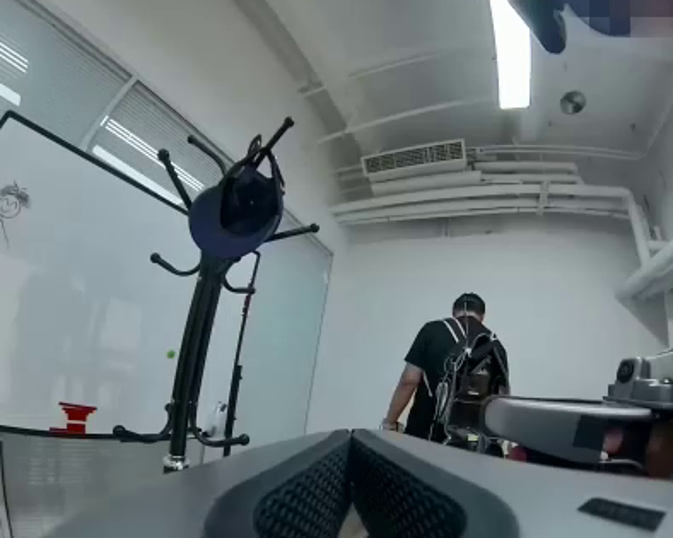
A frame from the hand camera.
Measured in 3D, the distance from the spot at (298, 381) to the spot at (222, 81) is 2.52 m.
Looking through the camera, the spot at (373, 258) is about 2.87 m away.
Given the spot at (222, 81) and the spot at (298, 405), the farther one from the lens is the spot at (298, 405).
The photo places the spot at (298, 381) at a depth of 2.20 m.
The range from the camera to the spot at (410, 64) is 1.88 m.
